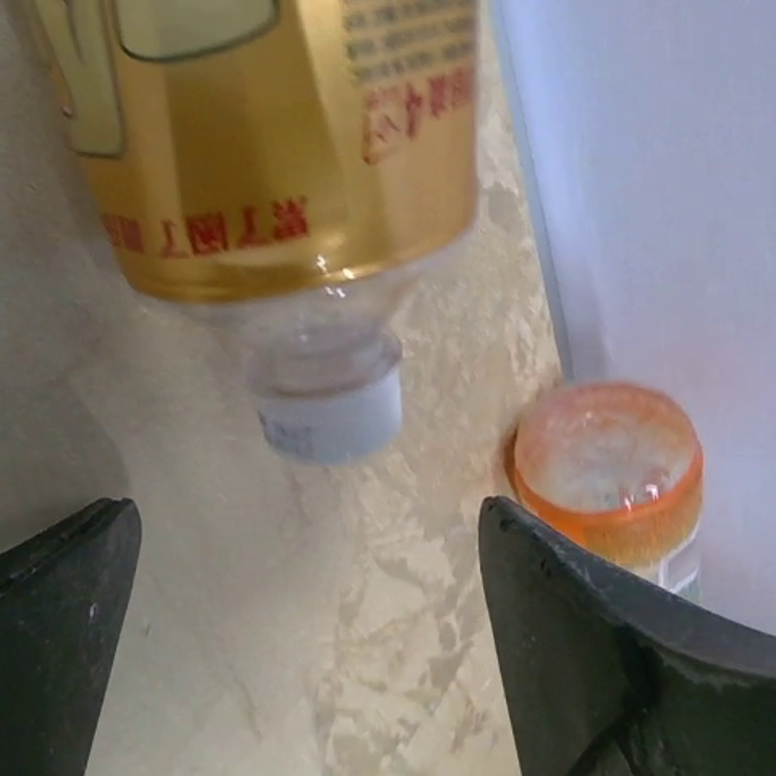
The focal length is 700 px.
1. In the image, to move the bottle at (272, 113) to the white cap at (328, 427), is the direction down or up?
down
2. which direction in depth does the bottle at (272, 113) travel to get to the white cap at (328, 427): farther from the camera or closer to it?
farther
